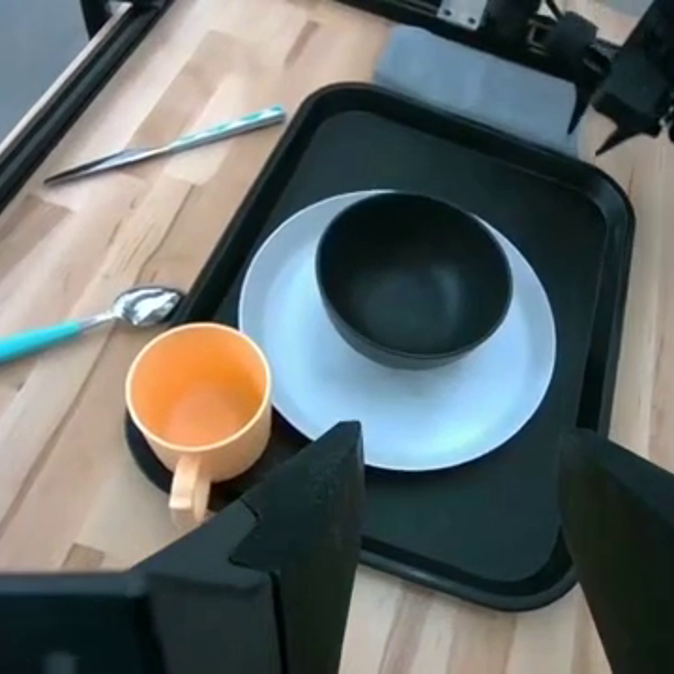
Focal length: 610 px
With the camera's rightward direction counted as positive, is the sideways correction the gripper needs to line up with the cup @ [199, 377] positive or negative?
Options: positive | negative
negative
Suppose a robot drags the cup @ [199, 377] a little to the left. Relative to the image, is that toward the centre or away from the centre?
Options: toward the centre | away from the centre
away from the centre
